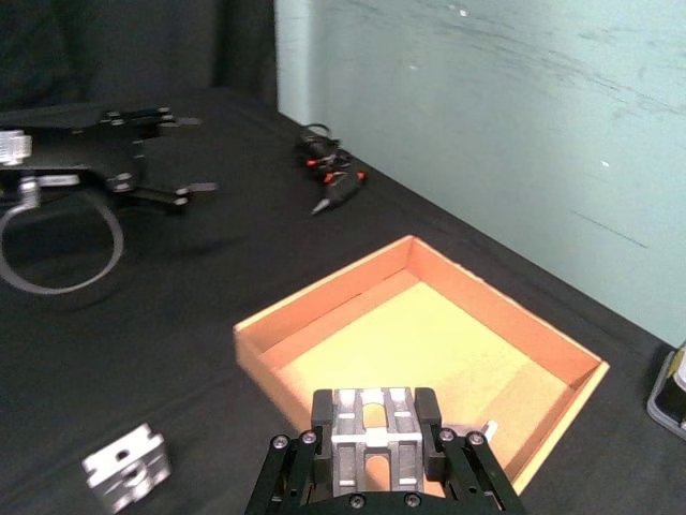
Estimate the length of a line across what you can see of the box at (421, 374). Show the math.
True size: about 20.2 cm
Endpoints: (297, 293), (545, 456)
Apparent size = sqrt((545 - 297)^2 + (456 - 293)^2) = 297 px
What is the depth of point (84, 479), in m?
0.25
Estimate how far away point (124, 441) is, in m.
0.26
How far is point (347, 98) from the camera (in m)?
1.01
